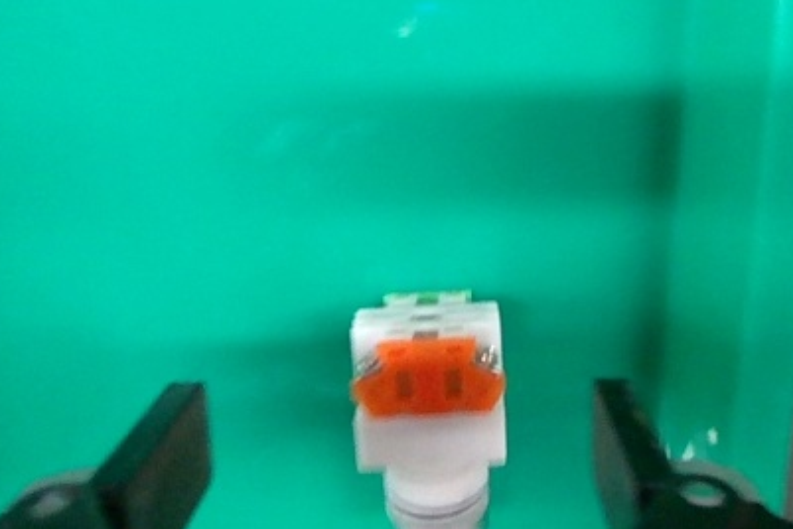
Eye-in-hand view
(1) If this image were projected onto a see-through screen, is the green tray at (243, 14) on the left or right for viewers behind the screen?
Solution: Right
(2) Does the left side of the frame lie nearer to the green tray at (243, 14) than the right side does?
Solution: Yes
